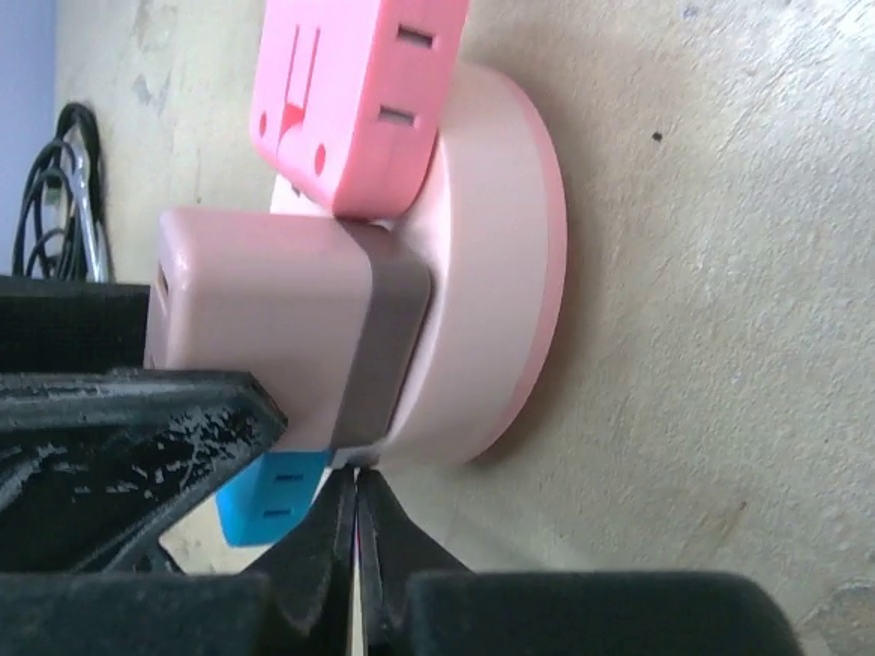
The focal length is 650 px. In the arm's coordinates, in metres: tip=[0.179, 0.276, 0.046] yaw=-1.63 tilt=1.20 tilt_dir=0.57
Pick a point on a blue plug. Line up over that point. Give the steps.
Blue plug: at (267, 494)
Going straight down, the gripper lands at: (472, 474)
Offset right in the image ~ -0.016 m
Offset up in the image ~ -0.003 m
Image right, in the arm's axes = (cos(yaw), sin(yaw)) = (cos(-1.63), sin(-1.63)) = (-0.059, -0.998)
Image up, in the arm's axes = (-sin(yaw), cos(yaw)) = (0.998, -0.059)
Move = offset right * image right + offset up * image up = -0.016 * (-0.059, -0.998) + (-0.003) * (0.998, -0.059) = (-0.002, 0.016) m
New position = tip + move = (0.179, 0.276) + (-0.002, 0.016) = (0.177, 0.292) m
Distance to move = sqrt((-0.002)**2 + 0.016**2) = 0.016 m
Lined up already (within 0.02 m)? 0.016 < 0.02, so yes
